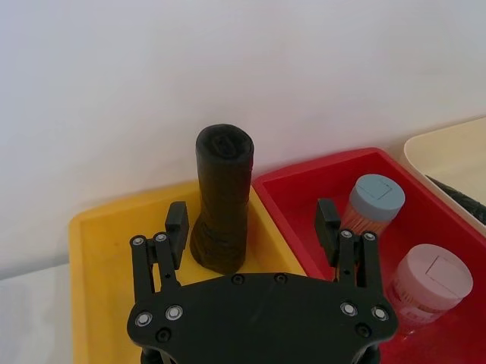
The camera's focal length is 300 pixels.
Q1. How about the roll at [222, 197], does it exceed 2 cm across?
A1. yes

Q2. How far from the camera would you say the roll at [222, 197] is?
A2. The roll at [222, 197] sits about 23.1 cm away.

